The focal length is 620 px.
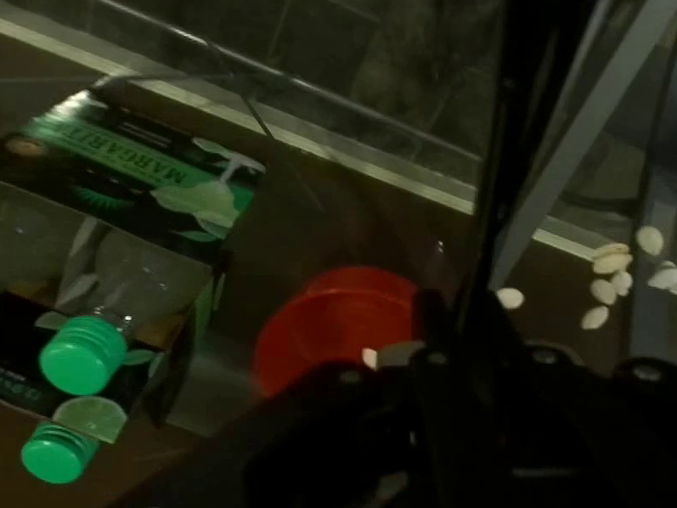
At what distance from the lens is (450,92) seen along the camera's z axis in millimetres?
338

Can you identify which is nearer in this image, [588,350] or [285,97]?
[285,97]

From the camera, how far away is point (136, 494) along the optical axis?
9.0 cm

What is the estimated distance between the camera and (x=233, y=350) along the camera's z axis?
17.51 inches

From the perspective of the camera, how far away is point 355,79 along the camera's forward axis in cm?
34.0

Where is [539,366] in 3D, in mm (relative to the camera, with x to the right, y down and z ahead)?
(40, 23, 124)

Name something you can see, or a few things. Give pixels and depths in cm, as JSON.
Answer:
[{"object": "red bowl", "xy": [330, 315], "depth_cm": 39.4}]

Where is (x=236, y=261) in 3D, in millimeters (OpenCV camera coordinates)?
(-66, 5, 404)

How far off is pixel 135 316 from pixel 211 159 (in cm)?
11.1

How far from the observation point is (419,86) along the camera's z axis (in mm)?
338

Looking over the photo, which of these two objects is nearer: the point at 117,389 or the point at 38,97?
the point at 117,389

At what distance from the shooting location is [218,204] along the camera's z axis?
30.6cm

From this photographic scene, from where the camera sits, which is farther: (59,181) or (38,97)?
(38,97)

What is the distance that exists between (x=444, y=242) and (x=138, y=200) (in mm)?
186

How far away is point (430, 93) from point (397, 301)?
11.7 centimetres

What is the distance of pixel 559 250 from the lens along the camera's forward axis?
0.37m

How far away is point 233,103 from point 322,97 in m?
0.05

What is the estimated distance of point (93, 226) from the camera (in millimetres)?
264
